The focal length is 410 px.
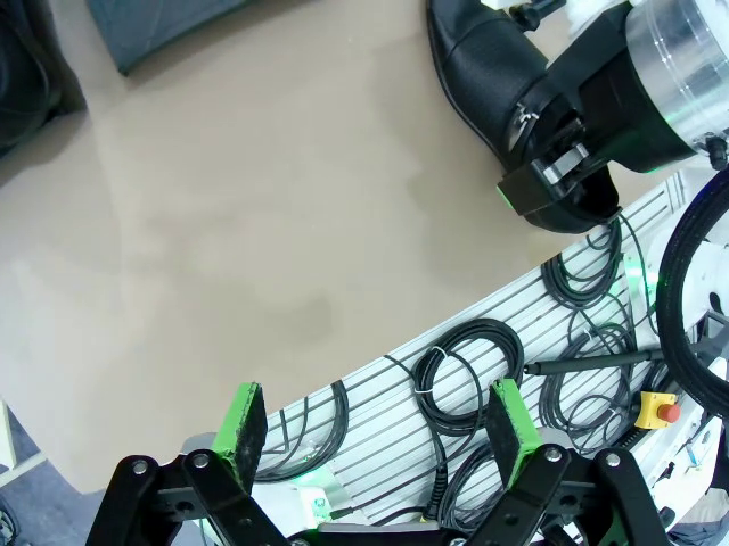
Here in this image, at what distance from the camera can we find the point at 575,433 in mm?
666

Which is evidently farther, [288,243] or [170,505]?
[288,243]

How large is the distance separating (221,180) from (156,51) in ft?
0.401

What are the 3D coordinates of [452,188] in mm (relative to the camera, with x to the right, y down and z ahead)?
(83, -84, 373)

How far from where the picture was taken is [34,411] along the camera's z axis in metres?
0.318

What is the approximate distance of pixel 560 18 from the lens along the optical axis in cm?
36.3

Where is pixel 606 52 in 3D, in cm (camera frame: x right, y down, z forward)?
(12.1, -11.3, 15.8)

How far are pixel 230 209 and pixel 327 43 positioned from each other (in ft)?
0.555

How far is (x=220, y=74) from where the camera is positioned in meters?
0.306

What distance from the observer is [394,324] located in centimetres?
38.7

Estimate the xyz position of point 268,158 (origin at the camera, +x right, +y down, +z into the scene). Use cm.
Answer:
(-8.1, -10.0, 33.1)

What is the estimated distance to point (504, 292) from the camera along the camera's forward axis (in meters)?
0.578

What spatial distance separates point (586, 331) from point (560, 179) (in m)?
0.487

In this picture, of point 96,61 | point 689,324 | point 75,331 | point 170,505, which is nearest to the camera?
point 170,505

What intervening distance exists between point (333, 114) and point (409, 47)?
99mm

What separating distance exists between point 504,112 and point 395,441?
477mm

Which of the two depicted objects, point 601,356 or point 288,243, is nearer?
point 288,243

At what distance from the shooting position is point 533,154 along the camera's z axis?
306 mm

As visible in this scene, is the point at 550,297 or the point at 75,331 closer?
the point at 75,331

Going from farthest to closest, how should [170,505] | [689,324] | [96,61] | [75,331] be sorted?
[689,324] → [75,331] → [96,61] → [170,505]

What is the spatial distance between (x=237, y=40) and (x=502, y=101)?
23.2 cm

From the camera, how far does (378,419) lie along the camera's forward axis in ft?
1.867

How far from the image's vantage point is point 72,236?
0.302 metres
